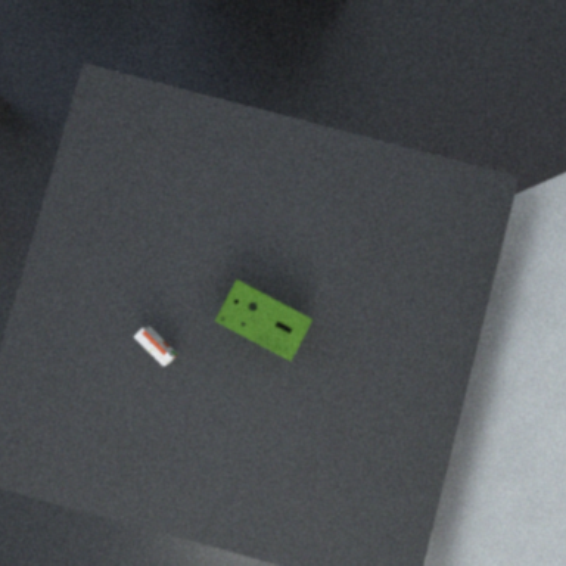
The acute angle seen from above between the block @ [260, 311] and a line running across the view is 28 deg.
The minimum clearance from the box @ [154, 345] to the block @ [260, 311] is 11.2 cm.
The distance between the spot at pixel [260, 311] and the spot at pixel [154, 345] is 22.1 cm.
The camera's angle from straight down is 3 deg.
